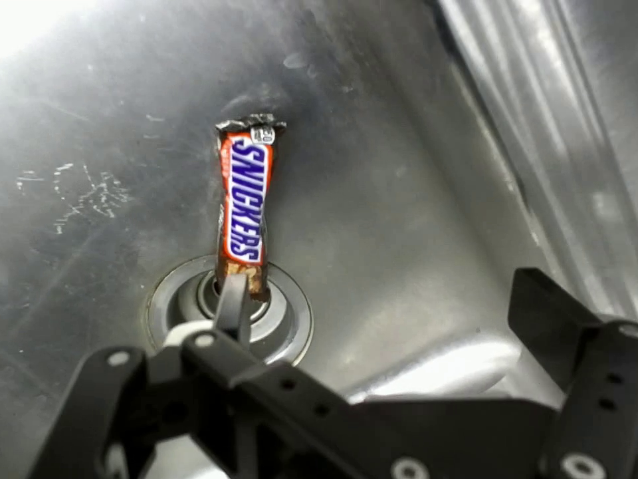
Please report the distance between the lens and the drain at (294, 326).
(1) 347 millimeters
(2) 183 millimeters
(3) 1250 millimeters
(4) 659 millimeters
(1)

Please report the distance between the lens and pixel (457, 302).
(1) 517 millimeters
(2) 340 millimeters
(2)

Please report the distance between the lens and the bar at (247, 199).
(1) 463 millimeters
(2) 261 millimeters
(2)

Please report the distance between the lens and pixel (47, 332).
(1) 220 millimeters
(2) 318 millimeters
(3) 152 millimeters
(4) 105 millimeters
(2)

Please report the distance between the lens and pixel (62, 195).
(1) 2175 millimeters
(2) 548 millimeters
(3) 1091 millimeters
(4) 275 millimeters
(4)

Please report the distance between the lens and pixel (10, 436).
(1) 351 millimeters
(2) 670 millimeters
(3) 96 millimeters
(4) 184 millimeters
(1)

